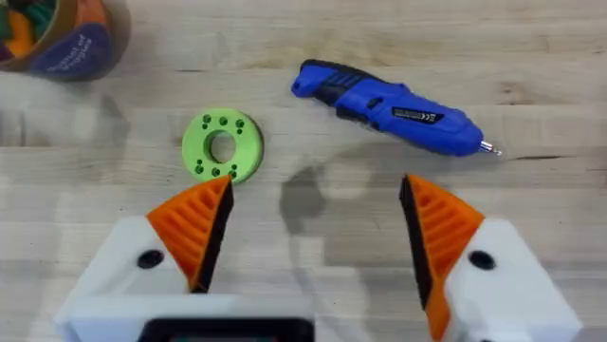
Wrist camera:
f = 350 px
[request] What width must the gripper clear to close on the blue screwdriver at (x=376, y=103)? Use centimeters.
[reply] 4.9
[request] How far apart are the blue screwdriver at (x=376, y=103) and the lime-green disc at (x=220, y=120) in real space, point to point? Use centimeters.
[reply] 17.2
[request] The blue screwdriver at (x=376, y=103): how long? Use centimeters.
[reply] 22.6
